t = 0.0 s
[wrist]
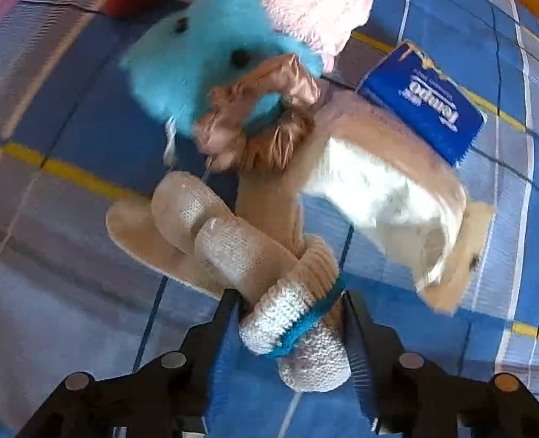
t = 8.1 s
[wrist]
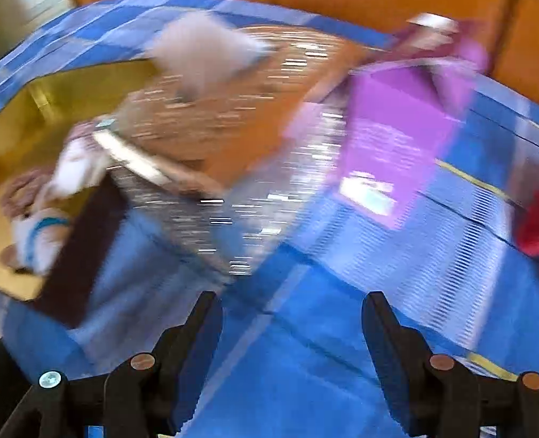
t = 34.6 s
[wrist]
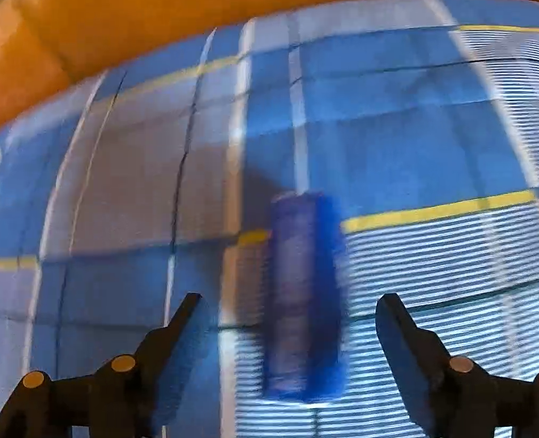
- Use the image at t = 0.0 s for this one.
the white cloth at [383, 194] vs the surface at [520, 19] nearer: The white cloth at [383, 194]
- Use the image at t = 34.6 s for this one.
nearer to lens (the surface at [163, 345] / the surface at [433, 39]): The surface at [163, 345]
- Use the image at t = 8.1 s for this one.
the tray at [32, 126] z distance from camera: 14.5 inches
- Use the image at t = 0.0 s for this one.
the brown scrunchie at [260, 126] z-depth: 5.7 inches
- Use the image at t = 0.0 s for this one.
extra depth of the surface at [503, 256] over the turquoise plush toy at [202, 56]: 2.4 inches
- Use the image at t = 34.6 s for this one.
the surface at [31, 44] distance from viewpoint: 11.5 inches
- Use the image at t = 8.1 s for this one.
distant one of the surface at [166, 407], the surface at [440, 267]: The surface at [440, 267]
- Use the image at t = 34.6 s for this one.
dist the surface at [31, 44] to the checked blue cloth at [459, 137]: 18.4 inches
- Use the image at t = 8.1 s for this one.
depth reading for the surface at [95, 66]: 13.2 inches
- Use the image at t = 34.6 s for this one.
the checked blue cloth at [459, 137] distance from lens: 6.2 inches
